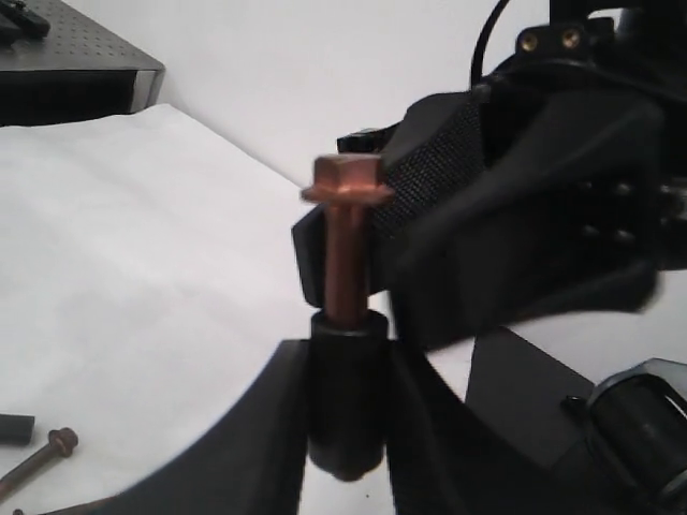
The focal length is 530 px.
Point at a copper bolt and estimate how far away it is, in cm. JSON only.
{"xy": [344, 247], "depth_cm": 10.0}
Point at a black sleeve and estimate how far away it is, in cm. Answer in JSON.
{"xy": [345, 396], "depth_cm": 10.2}
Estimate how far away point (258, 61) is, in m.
0.754
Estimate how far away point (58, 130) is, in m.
0.631
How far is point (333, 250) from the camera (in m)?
0.102
